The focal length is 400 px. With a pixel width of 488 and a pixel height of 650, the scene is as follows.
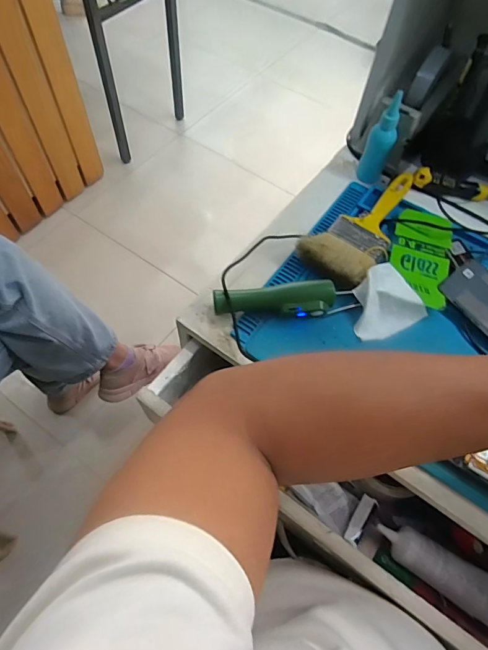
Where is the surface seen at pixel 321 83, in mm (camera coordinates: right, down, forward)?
(379, -1178, 1959)

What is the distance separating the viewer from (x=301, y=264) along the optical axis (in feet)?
1.628

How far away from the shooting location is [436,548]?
1.363 ft

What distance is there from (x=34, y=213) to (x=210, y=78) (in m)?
1.160

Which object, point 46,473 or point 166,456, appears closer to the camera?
point 166,456

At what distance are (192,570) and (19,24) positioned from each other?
1.388 metres

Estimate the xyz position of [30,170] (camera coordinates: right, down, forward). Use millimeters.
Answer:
(-697, -505, 1314)

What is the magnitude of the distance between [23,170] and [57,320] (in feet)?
2.642

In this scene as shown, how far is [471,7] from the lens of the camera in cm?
57.1

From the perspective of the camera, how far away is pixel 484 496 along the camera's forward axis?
1.244 ft

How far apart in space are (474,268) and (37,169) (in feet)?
4.453

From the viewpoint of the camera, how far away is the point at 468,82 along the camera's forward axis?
531 mm

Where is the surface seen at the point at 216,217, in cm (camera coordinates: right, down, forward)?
(-10.7, -41.8, 156.5)

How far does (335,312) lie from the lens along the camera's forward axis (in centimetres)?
46.7

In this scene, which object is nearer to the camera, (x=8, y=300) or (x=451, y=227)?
(x=451, y=227)

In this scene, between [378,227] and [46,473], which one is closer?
[378,227]

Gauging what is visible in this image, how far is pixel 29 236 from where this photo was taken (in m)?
1.437

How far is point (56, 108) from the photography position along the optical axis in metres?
1.279

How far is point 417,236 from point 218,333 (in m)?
0.291

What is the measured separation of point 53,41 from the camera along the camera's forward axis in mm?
1173

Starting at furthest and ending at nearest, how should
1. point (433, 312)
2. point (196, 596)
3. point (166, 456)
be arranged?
point (433, 312) → point (166, 456) → point (196, 596)

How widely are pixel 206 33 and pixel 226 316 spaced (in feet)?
7.506

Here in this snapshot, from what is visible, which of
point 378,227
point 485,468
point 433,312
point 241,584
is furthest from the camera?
point 378,227
